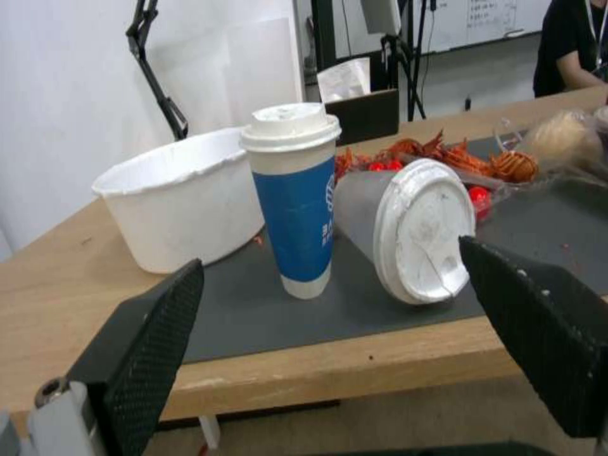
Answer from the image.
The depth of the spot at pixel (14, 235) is 84 centimeters.
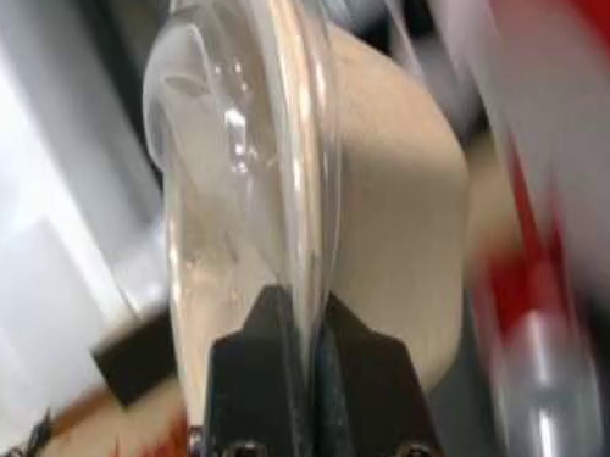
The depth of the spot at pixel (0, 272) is 86 centimeters.
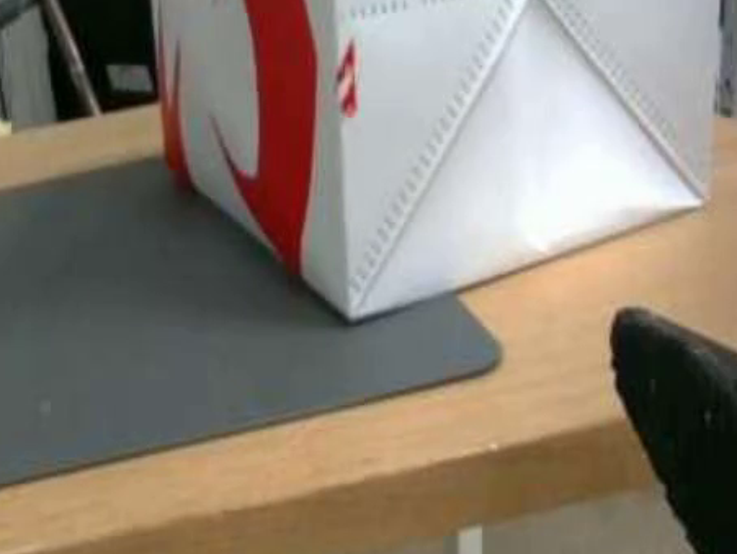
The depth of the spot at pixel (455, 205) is 34 centimeters.
